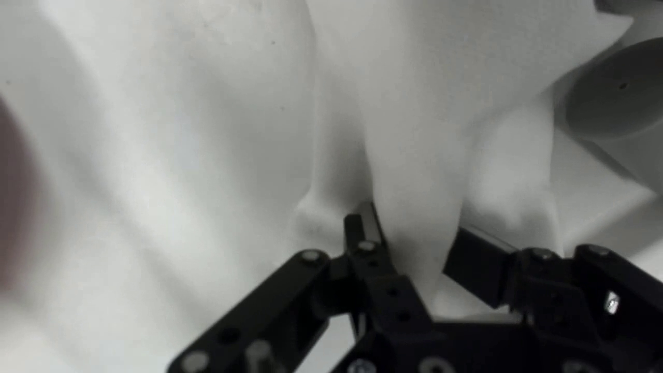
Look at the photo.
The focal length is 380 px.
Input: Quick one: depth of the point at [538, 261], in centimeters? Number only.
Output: 11.7
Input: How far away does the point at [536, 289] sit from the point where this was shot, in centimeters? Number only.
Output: 9.7
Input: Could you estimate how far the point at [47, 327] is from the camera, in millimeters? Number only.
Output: 178
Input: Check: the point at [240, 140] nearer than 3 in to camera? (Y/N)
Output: N
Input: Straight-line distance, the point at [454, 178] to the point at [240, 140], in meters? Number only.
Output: 0.091
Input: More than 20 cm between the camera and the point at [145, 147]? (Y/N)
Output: N
